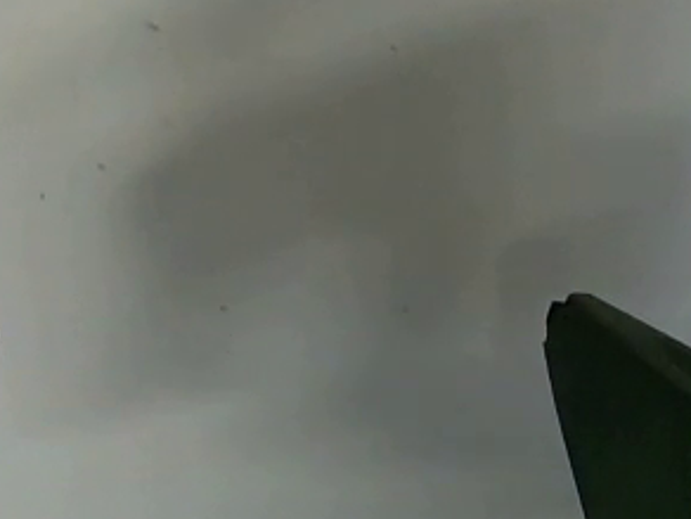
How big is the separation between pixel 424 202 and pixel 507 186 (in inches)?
0.64

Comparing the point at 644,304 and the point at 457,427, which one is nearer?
the point at 644,304

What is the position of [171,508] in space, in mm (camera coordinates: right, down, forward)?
(-44, 62, 237)

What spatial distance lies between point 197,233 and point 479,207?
0.06m

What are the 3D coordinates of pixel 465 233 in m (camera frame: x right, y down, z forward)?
(0.023, -0.005, 0.183)

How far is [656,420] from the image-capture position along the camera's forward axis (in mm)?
112

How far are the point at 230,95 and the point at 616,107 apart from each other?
0.237 ft

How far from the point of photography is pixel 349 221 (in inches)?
7.41

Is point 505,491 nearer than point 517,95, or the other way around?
point 517,95

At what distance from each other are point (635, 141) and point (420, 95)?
0.128ft

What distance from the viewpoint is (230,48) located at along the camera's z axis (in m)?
0.18

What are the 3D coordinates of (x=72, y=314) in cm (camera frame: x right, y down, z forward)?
(-6.4, 1.3, 21.6)

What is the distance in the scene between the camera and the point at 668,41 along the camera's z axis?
0.518 feet

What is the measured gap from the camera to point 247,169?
188 millimetres

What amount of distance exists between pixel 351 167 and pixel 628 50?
55 millimetres

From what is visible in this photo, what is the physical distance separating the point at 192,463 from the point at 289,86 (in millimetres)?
100

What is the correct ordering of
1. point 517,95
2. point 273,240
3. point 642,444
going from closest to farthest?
point 642,444 → point 517,95 → point 273,240

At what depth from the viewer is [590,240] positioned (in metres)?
0.18

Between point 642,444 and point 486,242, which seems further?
point 486,242

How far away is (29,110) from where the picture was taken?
194 millimetres

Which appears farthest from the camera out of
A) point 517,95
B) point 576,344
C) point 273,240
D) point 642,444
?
point 273,240

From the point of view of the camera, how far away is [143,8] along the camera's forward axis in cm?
17.7

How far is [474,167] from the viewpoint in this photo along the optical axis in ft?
0.58
